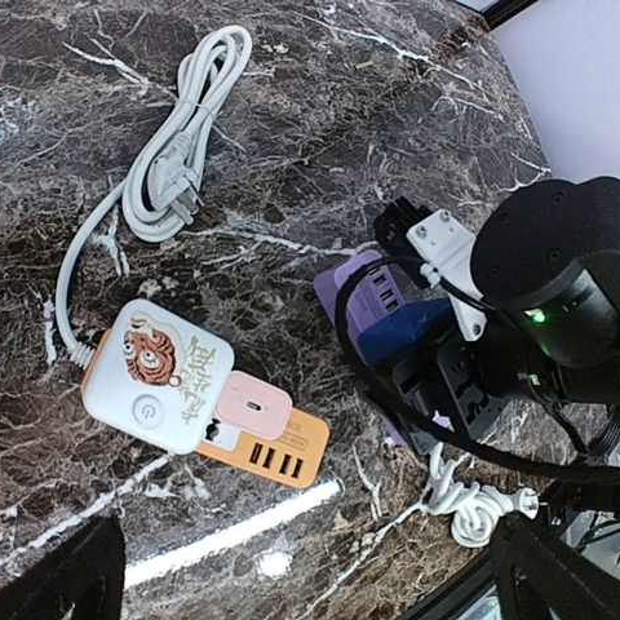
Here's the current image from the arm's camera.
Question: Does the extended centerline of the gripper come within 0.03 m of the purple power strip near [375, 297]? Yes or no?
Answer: No.

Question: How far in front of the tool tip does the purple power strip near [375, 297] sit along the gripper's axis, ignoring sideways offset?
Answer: ~24.1 cm.

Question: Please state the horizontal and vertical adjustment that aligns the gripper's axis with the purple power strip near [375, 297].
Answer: 5.0 cm right, then 3.6 cm down.

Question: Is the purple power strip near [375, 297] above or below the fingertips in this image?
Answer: Above.

